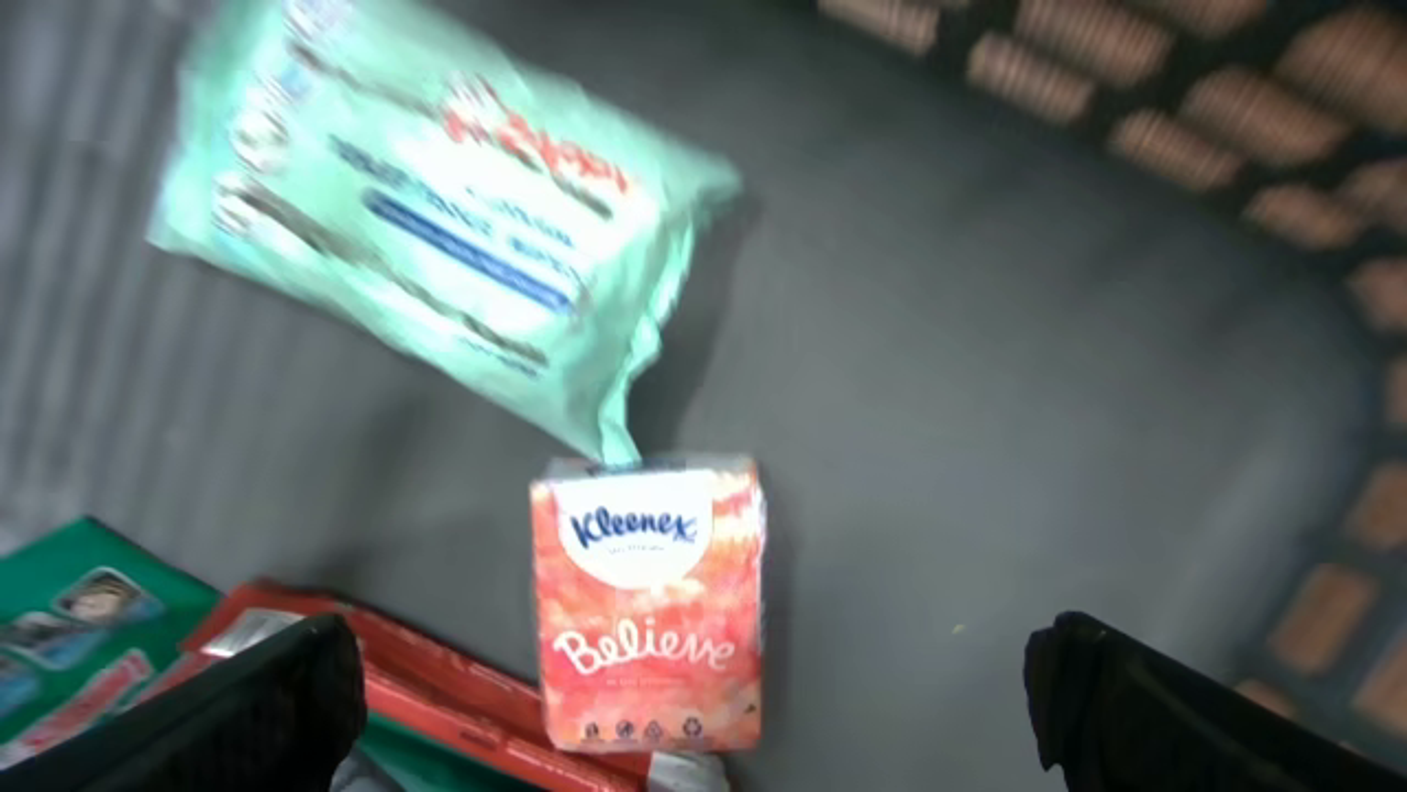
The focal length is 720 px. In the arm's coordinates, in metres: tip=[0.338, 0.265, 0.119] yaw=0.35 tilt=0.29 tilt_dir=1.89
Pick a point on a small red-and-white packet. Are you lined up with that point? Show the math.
Small red-and-white packet: pixel (651, 531)
Going straight down, the gripper lands at: (699, 489)
Gap right in the picture ≈ -0.011 m
Gap up in the picture ≈ -0.010 m
Picture right, in the arm's axes = (cos(yaw), sin(yaw)) = (cos(0.35), sin(0.35)) = (0.939, 0.343)
Picture up, in the arm's axes = (-sin(yaw), cos(yaw)) = (-0.343, 0.939)
Move = gap right × picture right + gap up × picture up = -0.011 × (0.939, 0.343) + (-0.010) × (-0.343, 0.939) = (-0.007, -0.013) m
New position = tip + move = (0.338, 0.265) + (-0.007, -0.013) = (0.331, 0.252) m
Length of the move = √((-0.007)² + (-0.013)²) = 0.015 m
Lined up (within 0.02 m)? 0.015 < 0.02, so yes
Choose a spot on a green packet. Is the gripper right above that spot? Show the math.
Green packet: pixel (407, 179)
Going straight down, the gripper lands at: (699, 489)
Gap right in the picture ≈ -0.062 m
Gap up in the picture ≈ 0.069 m
Picture right, in the arm's axes = (cos(yaw), sin(yaw)) = (cos(0.35), sin(0.35)) = (0.939, 0.343)
Picture up, in the arm's axes = (-sin(yaw), cos(yaw)) = (-0.343, 0.939)
Move = gap right × picture right + gap up × picture up = -0.062 × (0.939, 0.343) + 0.069 × (-0.343, 0.939) = (-0.082, 0.044) m
New position = tip + move = (0.338, 0.265) + (-0.082, 0.044) = (0.256, 0.309) m
Length of the move = √((-0.082)² + 0.044²) = 0.093 m
Lined up (within 0.02 m)? 0.093 ≥ 0.02, so no
